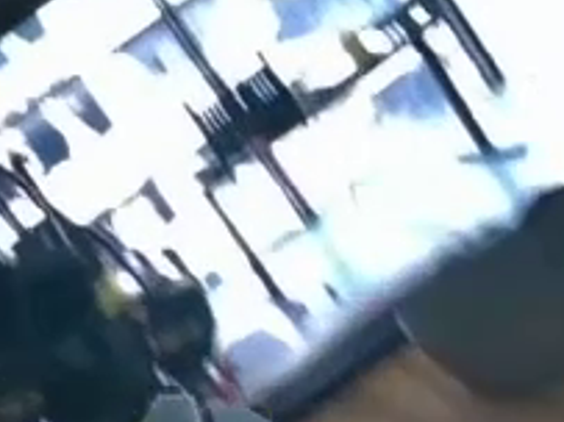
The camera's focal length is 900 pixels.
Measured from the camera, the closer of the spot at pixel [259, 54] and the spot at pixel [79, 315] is the spot at pixel [79, 315].
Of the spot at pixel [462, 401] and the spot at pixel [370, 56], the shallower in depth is the spot at pixel [462, 401].
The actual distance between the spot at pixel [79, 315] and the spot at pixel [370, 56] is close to 4.27 m.
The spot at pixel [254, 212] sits 4.60 m from the camera.
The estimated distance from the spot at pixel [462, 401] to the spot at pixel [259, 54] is 4.12 m.
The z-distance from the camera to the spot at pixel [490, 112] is 4.76 m.
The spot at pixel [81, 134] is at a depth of 4.49 m.
